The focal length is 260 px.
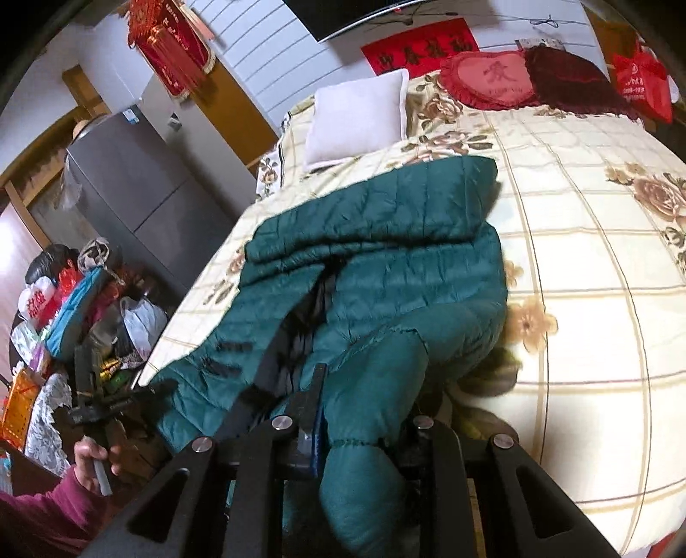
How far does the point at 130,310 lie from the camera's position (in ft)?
3.371

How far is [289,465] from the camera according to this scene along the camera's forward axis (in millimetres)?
66

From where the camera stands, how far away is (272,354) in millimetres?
301

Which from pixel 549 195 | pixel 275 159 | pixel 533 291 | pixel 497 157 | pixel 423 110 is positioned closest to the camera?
pixel 533 291

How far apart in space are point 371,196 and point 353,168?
420mm

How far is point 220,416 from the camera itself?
0.910 feet

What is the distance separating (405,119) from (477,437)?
941 millimetres

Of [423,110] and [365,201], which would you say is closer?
[365,201]

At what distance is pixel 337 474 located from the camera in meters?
0.063

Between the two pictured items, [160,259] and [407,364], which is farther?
[160,259]

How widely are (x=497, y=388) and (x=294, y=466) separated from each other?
19.0 centimetres

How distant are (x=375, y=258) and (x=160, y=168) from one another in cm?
153.2

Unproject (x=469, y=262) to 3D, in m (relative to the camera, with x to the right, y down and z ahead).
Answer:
(0.131, -0.044, 0.256)

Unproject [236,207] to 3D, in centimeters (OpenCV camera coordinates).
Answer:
(-83.6, -74.3, 180.6)

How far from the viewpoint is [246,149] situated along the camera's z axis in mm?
1331

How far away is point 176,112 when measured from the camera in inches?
45.78

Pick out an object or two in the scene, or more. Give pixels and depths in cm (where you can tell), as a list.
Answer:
- jacket [386,266]: 31.7 cm
- white pillow [355,115]: 75.2 cm
- grey fridge [128,180]

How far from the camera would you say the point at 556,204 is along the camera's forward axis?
26.3 cm
